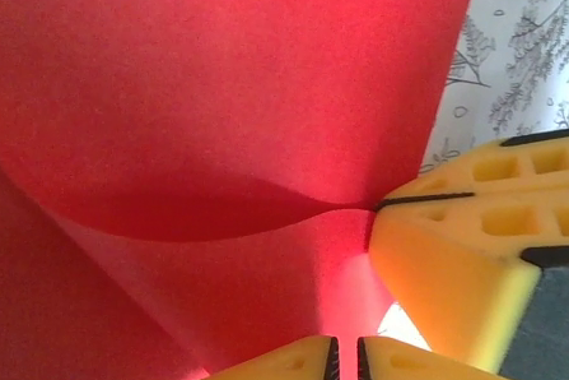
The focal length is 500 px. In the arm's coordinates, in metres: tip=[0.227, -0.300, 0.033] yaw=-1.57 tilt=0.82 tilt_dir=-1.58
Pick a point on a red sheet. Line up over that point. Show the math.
Red sheet: pixel (197, 59)
Where the gripper would land: (295, 320)
Offset right in the image ~ -0.013 m
Offset up in the image ~ 0.056 m
Image right, in the arm's axes = (cos(yaw), sin(yaw)) = (cos(-1.57), sin(-1.57)) = (0.001, -1.000)
Image up, in the arm's axes = (-sin(yaw), cos(yaw)) = (1.000, 0.001)
Move = offset right * image right + offset up * image up = -0.013 * (0.001, -1.000) + 0.056 * (1.000, 0.001) = (0.056, 0.013) m
Goal = tip + move = (0.227, -0.300) + (0.056, 0.013) = (0.283, -0.287) m
Length of the move = sqrt(0.056**2 + 0.013**2) = 0.057 m
Lined up before the move (within 0.02 m)? 0.057 >= 0.02, so no
